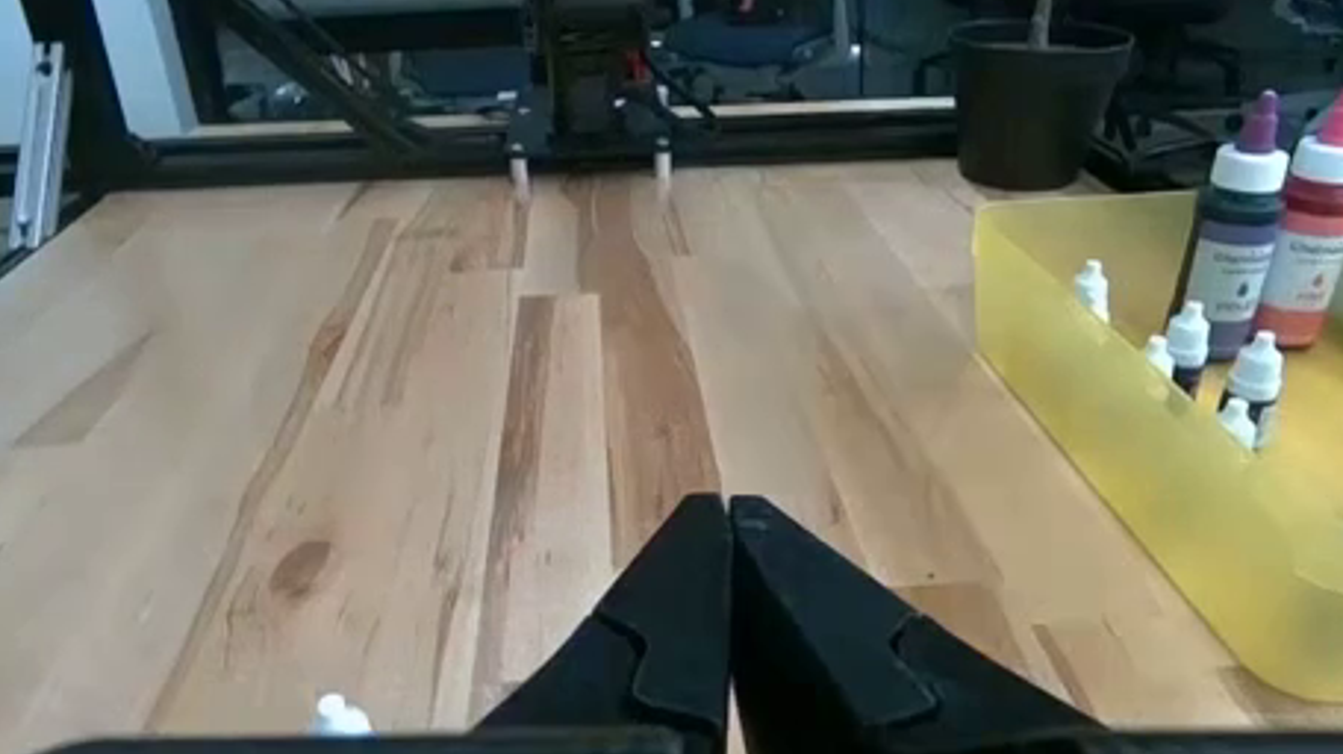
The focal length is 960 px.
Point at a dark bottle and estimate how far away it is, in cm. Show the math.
Pixel: (1241, 234)
Endpoints: (1210, 356), (1262, 96)
Size in the image = √((1262 - 1210)² + (356 - 96)²) = 265 px
Actual size ≈ 11.7 cm
Depth = focal length × actual size / size in the image = 960 × 11.7 / 265 = 42.4 cm
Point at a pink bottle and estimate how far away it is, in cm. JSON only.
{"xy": [1317, 219], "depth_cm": 42.2}
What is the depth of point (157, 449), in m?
0.412
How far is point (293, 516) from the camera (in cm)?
36.8
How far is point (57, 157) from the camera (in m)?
0.676
